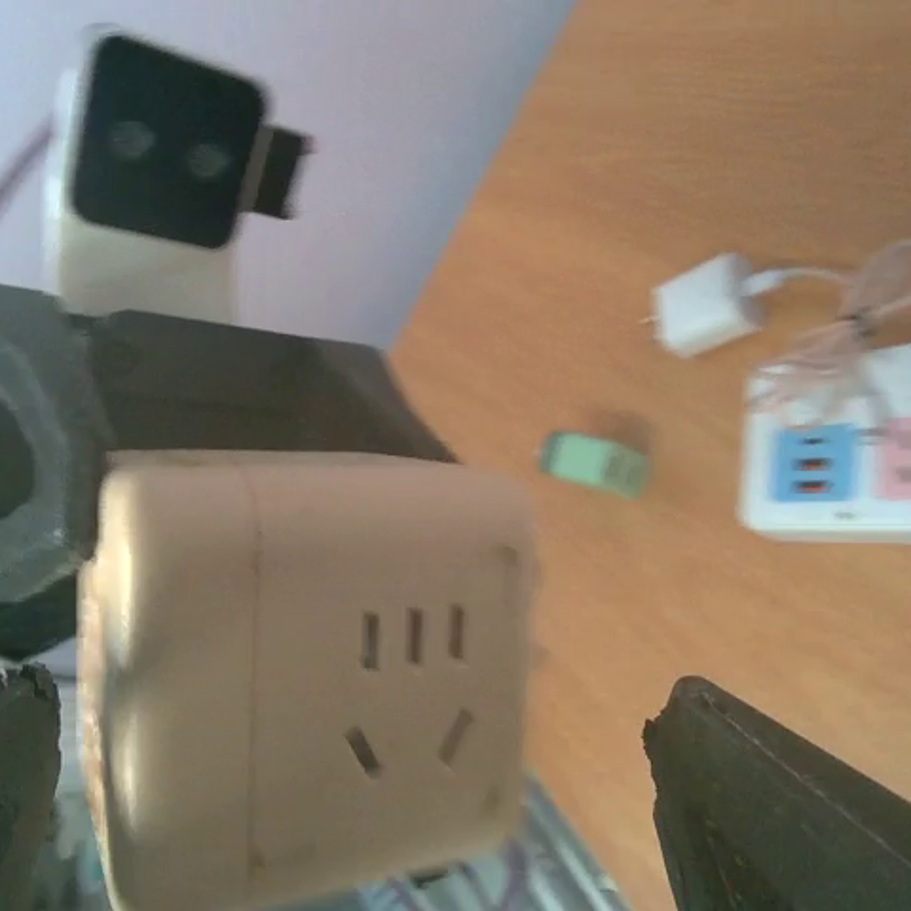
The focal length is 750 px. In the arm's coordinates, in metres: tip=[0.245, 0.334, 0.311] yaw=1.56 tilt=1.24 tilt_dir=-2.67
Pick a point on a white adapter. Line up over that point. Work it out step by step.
White adapter: at (304, 636)
Spot straight below the gripper: (356, 714)
Error right in the picture ≈ 0.005 m (measured parallel to the ground, though from here the point appears left of the landing spot)
Error up in the picture ≈ 0.007 m
Picture right, in the arm's axes = (cos(yaw), sin(yaw)) = (cos(1.56), sin(1.56)) = (0.011, 1.000)
Picture up, in the arm's axes = (-sin(yaw), cos(yaw)) = (-1.000, 0.011)
Move = error right × picture right + error up × picture up = 0.005 × (0.011, 1.000) + 0.007 × (-1.000, 0.011) = (-0.007, 0.005) m
Target = tip + move = (0.245, 0.334) + (-0.007, 0.005) = (0.238, 0.339) m
Length of the move = √((-0.007)² + 0.005²) = 0.009 m
Already lined up (within 0.02 m)? 0.009 < 0.02, so yes
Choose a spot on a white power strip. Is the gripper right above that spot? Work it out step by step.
White power strip: at (847, 479)
Spot straight below the gripper: (356, 714)
Error right in the picture ≈ -0.015 m (measured parallel to the ground, though from here the point appears right of the landing spot)
Error up in the picture ≈ 0.128 m
Picture right, in the arm's axes = (cos(yaw), sin(yaw)) = (cos(1.56), sin(1.56)) = (0.011, 1.000)
Picture up, in the arm's axes = (-sin(yaw), cos(yaw)) = (-1.000, 0.011)
Move = error right × picture right + error up × picture up = -0.015 × (0.011, 1.000) + 0.128 × (-1.000, 0.011) = (-0.128, -0.014) m
Target = tip + move = (0.245, 0.334) + (-0.128, -0.014) = (0.117, 0.320) m
Length of the move = √((-0.128)² + (-0.014)²) = 0.129 m
Lined up (within 0.02 m)? 0.129 ≥ 0.02, so no
